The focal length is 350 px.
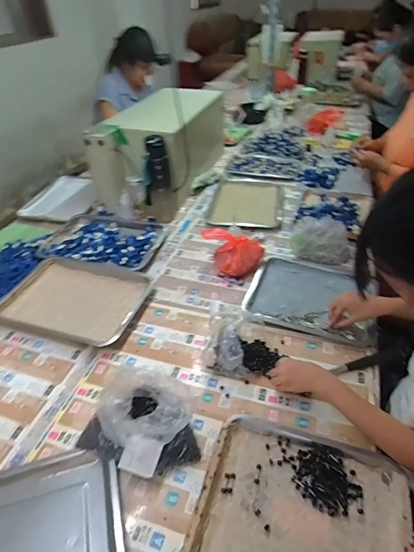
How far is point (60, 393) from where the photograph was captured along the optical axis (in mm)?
726

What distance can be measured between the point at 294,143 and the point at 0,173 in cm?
181.2

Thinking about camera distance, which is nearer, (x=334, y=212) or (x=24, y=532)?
(x=24, y=532)

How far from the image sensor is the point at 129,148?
116.3 cm

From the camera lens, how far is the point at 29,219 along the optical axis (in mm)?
1242

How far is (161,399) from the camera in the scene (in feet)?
2.121

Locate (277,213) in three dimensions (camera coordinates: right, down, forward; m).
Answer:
(0.238, -0.210, 1.191)

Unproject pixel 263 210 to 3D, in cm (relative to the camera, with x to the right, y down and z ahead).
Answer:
(19.6, -22.7, 121.9)

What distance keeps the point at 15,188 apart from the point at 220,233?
196.3cm

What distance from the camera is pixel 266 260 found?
3.349ft

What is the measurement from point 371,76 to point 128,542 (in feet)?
9.109

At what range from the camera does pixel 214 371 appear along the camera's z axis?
740mm

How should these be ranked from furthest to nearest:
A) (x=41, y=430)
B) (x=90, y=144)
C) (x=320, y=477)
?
1. (x=90, y=144)
2. (x=41, y=430)
3. (x=320, y=477)

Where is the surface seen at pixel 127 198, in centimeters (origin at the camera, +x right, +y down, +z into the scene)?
(-26.8, -26.2, 119.6)

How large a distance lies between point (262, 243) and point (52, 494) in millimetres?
819

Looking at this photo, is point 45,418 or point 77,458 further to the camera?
point 45,418

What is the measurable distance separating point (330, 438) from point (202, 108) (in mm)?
1122

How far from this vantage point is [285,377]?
0.665 m

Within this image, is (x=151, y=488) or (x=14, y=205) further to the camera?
(x=14, y=205)

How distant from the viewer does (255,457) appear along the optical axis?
2.027ft

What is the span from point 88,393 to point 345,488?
0.500 m

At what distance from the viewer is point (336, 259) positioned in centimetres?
102.0

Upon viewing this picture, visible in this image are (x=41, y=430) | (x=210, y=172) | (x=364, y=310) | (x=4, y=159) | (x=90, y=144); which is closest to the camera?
(x=41, y=430)
